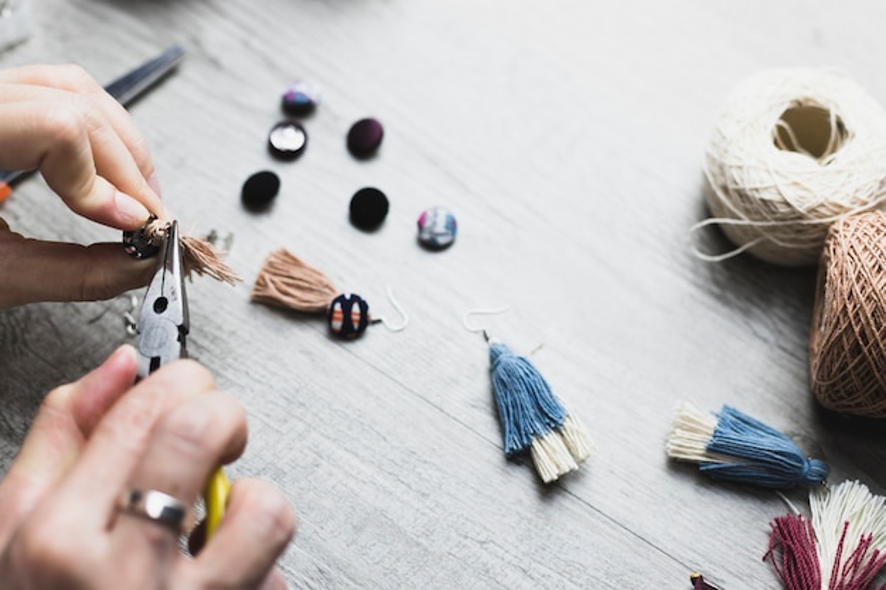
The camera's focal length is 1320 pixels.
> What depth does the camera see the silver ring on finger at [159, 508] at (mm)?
around 330 millimetres
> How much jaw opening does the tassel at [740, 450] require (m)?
around 0.022 metres
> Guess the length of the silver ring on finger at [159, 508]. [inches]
around 0.7 inches
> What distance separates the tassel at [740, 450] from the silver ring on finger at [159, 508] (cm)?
around 21.0 centimetres
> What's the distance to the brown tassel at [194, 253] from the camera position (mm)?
around 435 millimetres
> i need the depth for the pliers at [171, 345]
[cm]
around 39.8 centimetres
